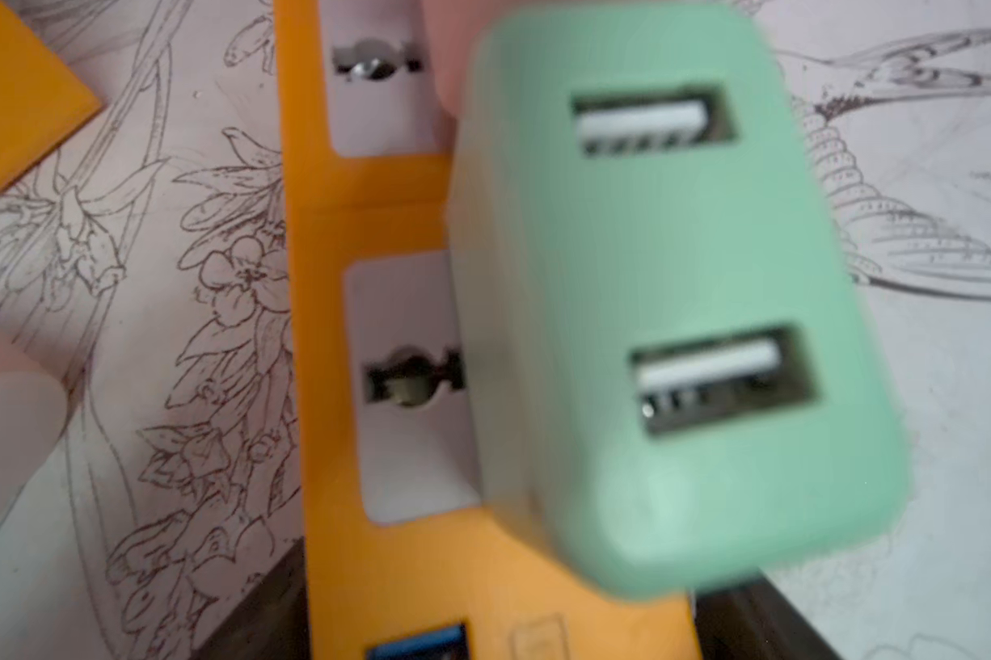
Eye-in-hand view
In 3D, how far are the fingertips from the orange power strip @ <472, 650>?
3.3 centimetres.
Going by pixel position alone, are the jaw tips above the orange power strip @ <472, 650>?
Yes.
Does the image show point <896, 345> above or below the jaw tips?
Above.
